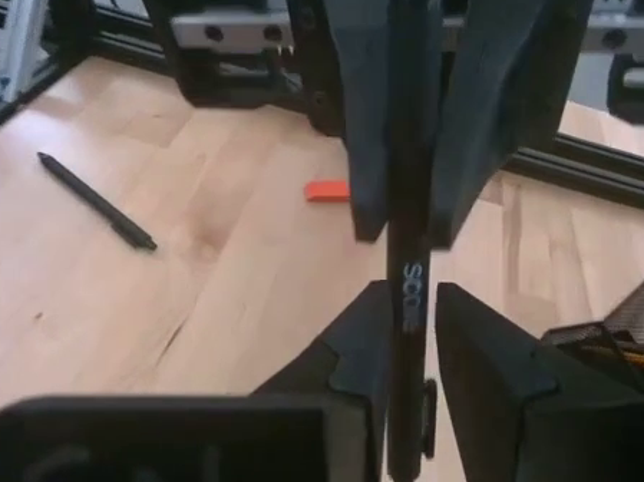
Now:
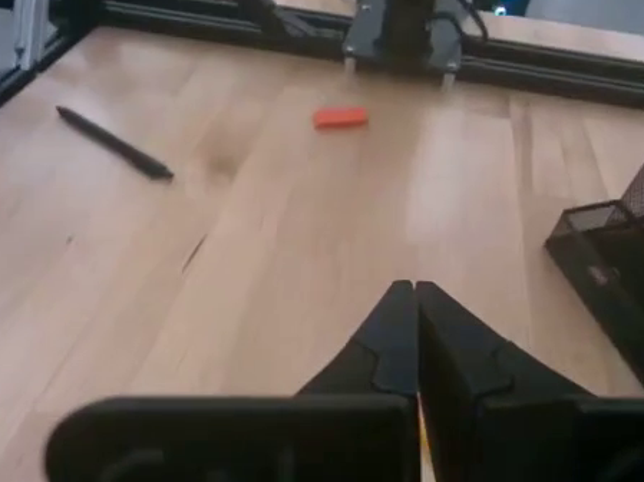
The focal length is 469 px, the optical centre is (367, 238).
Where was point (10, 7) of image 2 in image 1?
[1, 28]
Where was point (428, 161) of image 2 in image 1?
hidden
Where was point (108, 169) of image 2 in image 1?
[88, 231]
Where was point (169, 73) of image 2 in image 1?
[162, 120]
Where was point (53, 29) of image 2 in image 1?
[43, 57]
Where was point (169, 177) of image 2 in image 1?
[153, 247]
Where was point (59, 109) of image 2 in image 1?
[40, 155]
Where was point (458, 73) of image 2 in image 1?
hidden
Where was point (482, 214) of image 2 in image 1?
hidden
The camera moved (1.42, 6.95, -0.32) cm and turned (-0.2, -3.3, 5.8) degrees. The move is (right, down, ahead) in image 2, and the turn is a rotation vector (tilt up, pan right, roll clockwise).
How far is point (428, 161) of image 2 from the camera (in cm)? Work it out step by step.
Match in image 1: hidden, so can't triangulate
Depth ≈ 41.7 cm
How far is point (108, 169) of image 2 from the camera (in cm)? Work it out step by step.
Match in image 1: (88, 231)
Lens distortion: small
With the camera's turn undone = (88, 231) rotated by (0.2, 3.3, -5.8) degrees = (124, 256)
Shift in y = 256 - 169 = 87 px
Pixels from centre = 256 - 238 = 18 px
Depth = (focal length × move down - pixels from centre × move ahead) / shift = (469 × 6.95 - 18 × (-0.32)) / 87 = (3259.55 - (-5.76)) / 87 = 3265.31 / 87 = 37.5 cm
